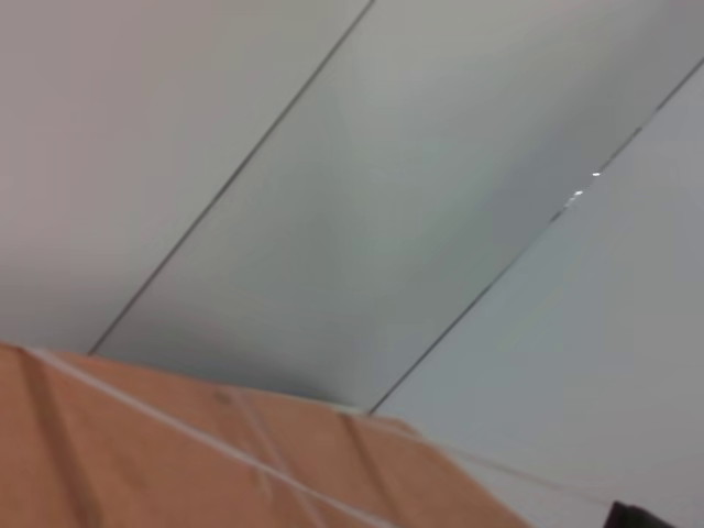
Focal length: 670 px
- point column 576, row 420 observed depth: 740 mm
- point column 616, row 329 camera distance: 741 mm
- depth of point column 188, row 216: 633 mm
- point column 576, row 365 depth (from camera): 754 mm
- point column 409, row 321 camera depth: 821 mm
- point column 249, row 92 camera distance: 589 mm
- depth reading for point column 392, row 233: 741 mm
